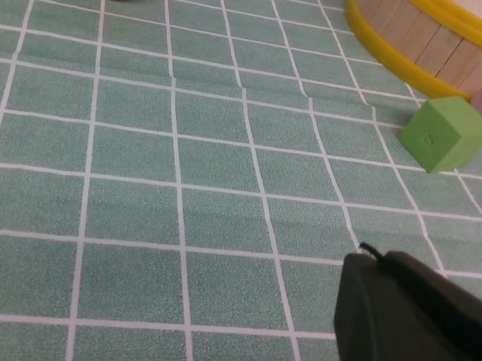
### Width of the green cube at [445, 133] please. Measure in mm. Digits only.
46

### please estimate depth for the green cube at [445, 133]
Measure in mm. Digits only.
302

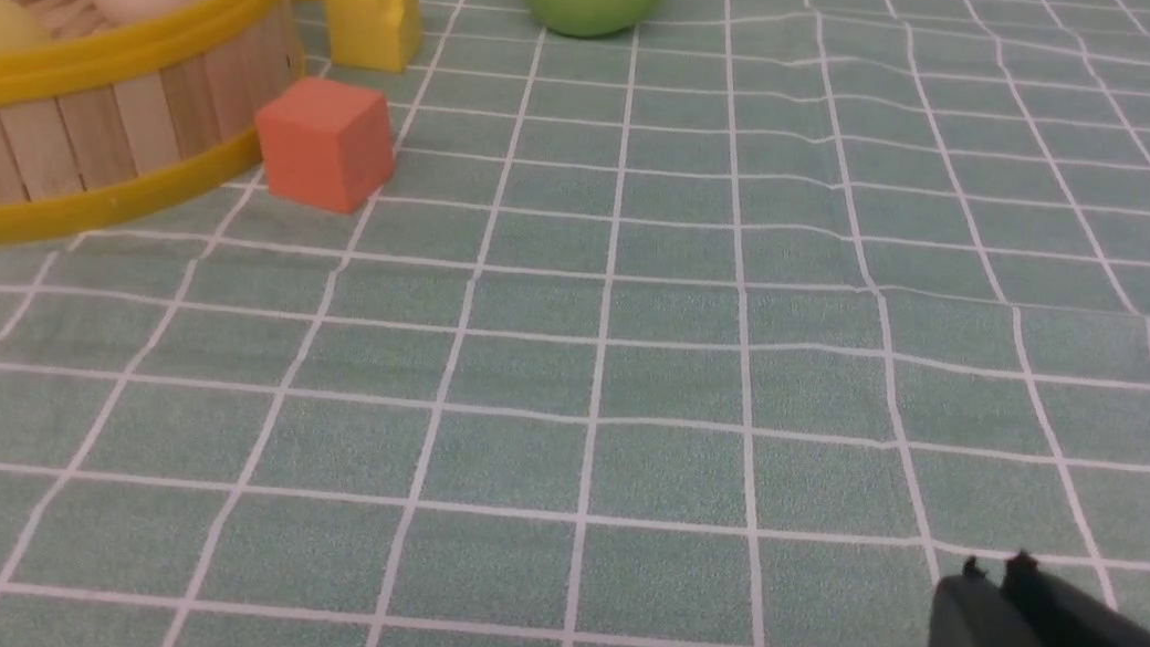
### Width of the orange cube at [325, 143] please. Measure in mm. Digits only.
53

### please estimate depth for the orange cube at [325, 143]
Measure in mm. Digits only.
370

